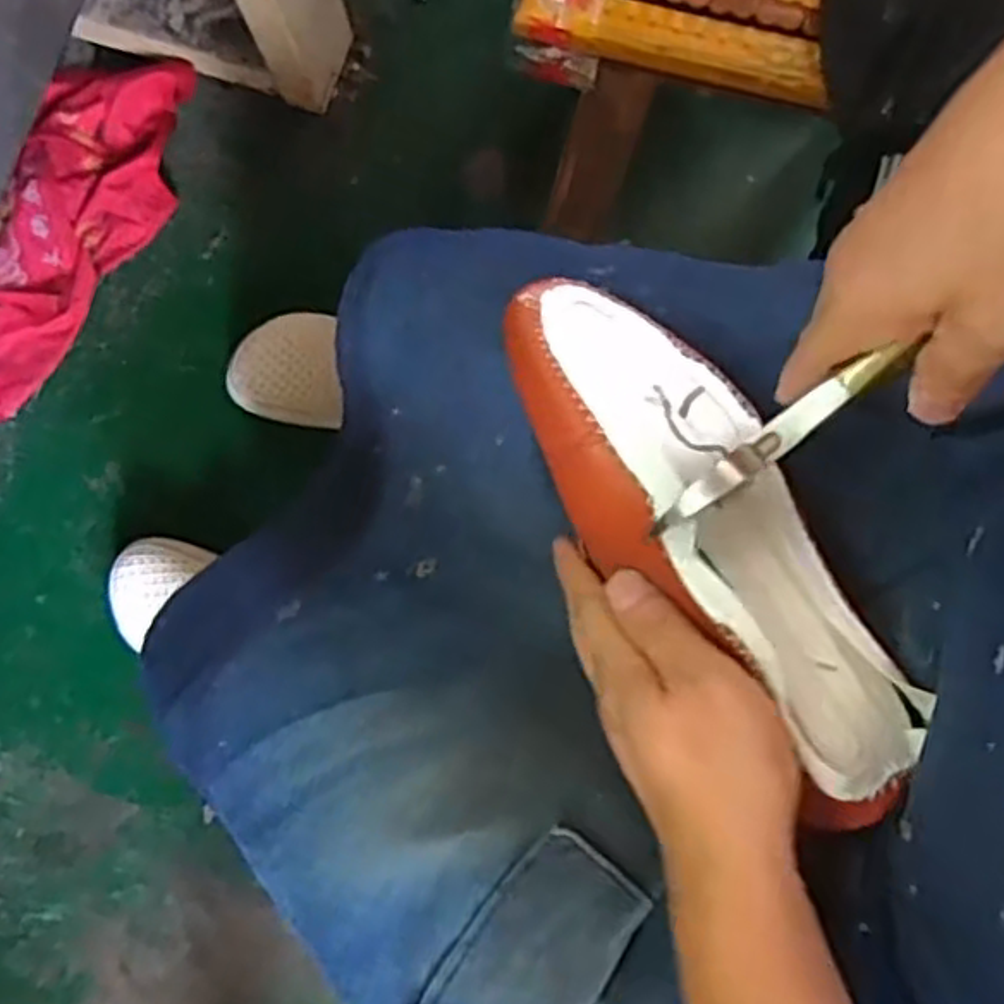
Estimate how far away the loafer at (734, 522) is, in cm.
39.6
